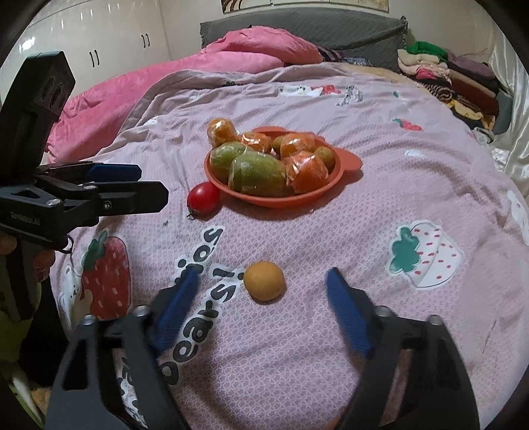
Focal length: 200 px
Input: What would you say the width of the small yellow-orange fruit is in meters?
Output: 0.026
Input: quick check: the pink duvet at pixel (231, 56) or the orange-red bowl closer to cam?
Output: orange-red bowl
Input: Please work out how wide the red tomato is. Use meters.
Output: 0.034
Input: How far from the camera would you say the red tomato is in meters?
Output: 0.176
